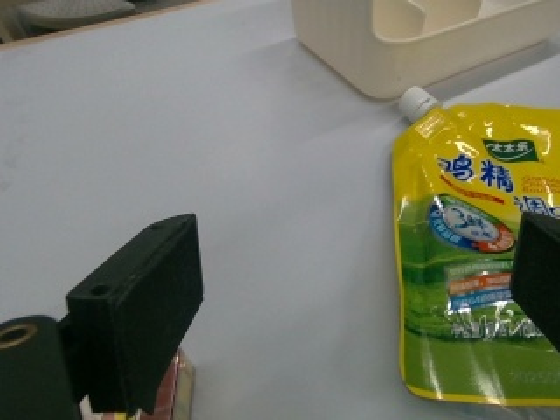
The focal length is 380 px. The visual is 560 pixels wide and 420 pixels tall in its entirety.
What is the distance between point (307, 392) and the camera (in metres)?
0.15

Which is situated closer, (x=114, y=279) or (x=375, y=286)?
(x=114, y=279)

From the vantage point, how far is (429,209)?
176 mm

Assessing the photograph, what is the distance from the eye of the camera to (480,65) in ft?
0.97

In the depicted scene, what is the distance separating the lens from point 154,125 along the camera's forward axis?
26.8cm

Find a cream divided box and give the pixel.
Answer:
(417, 44)

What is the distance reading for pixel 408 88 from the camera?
0.856 ft

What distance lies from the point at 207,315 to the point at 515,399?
0.12 m

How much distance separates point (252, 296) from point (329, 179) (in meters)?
0.09

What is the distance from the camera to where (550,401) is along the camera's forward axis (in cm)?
11.2

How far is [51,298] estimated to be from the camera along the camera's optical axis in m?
0.18

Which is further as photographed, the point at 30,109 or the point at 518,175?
the point at 30,109

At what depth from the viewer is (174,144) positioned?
0.25 meters

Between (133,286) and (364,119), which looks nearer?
(133,286)

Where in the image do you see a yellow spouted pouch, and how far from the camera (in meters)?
(522, 191), 0.201 meters

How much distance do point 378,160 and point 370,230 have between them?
0.182 ft

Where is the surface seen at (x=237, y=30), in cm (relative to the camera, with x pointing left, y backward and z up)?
(3.9, -35.6, 16.6)

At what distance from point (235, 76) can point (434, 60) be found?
15.1cm

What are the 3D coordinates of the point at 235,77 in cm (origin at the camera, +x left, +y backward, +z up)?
(3.4, -30.2, 10.3)
